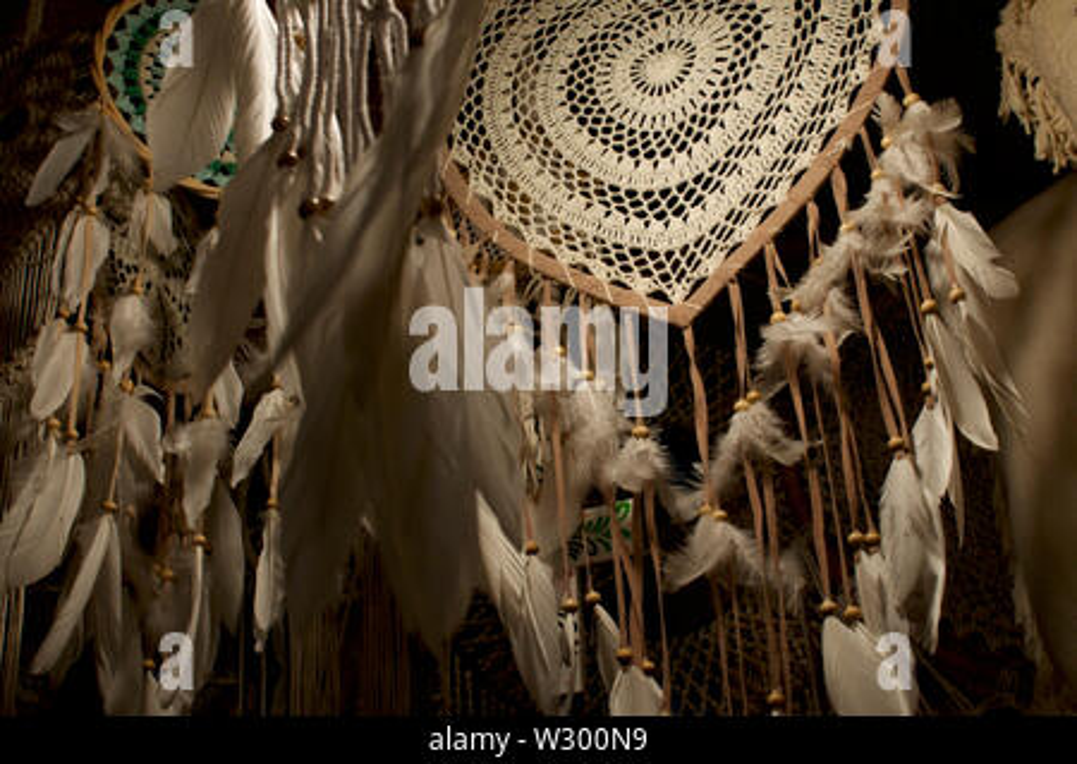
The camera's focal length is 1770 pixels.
how wide would u say the long white feather at (525, 609) is
Use cm. Digits only.
3.2
Give me the longest visible dimension of the hanging cord at (755, 499). Use cm. Digits only.
25.3
Give an estimate of the distance between the white feather at (235, 262) and the hanging cord at (755, 499). Use cm. Digits only.
39.4
How broad is the hanging cord at (755, 499) (cm)? Digits only.
0.6
Camera-to-long white feather at (525, 609) range (cm)? Digits only.
97.3
When you look at this picture and think about how far things are from the camera, which would you say is nearer, the white feather at (235, 262) or the hanging cord at (755, 499)?
white feather
